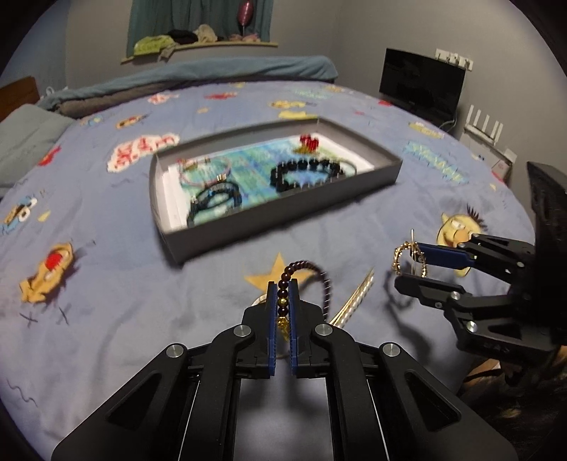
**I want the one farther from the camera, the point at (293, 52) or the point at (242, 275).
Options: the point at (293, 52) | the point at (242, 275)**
the point at (293, 52)

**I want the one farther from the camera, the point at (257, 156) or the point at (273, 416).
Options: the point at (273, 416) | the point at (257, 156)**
the point at (257, 156)

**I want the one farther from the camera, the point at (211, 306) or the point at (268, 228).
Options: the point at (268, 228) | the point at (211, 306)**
the point at (268, 228)

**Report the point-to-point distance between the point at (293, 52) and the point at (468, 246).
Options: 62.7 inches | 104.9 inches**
104.9 inches

